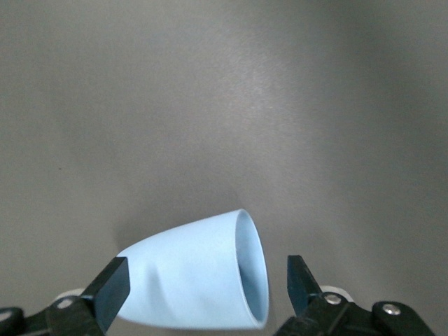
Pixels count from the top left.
<question>where's the cup at [204, 276] from the tool tip, lateral vertical and depth
Use a full sentence.</question>
<answer>Your fingertips get to the cup at [204, 276] if you move the hand 0.3 cm to the left, 0.0 cm down and 0.4 cm back.</answer>
